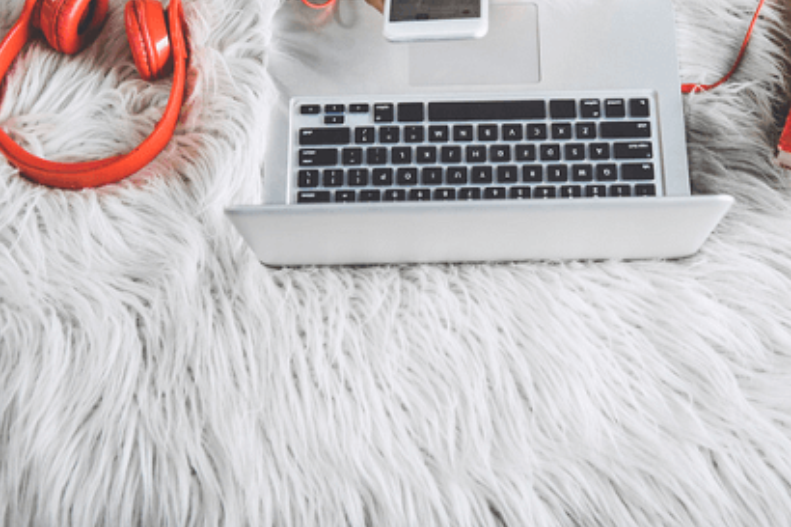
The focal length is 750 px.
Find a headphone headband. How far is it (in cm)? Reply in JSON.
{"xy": [95, 166], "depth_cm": 58.2}
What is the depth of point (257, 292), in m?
0.581
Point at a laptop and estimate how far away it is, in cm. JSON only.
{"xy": [477, 138], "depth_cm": 57.5}
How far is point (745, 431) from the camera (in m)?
0.563
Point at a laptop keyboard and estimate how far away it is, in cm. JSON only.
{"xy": [473, 147], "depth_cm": 57.3}
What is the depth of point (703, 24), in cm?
65.3
